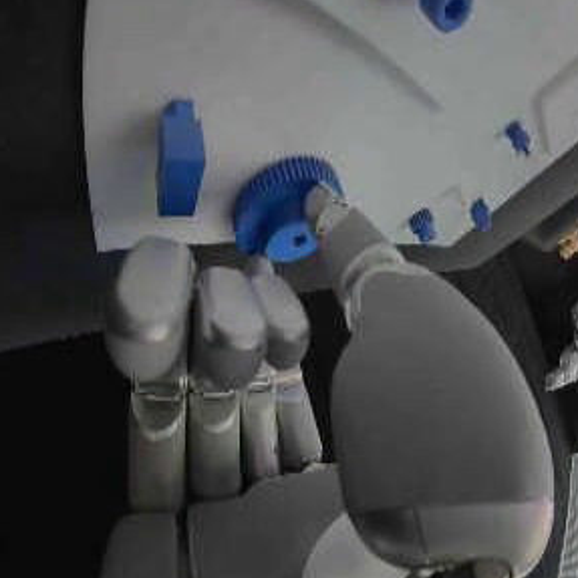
To make space for a caption beside the blue block seen at (x=180, y=131), away from the blue gear, should the image be padded on the left or right edge? left
If a grayscale depth render shows close things white and distant things black, which would be blacker, the blue gear or the blue block seen at (x=180, y=131)? the blue gear
If the camera moved only as far as the blue gear is away, would it still fall short of the blue block seen at (x=180, y=131)? no
A person facing toward the camera: which side of the blue block seen at (x=180, y=131) is the blue gear on for them, left or right? left
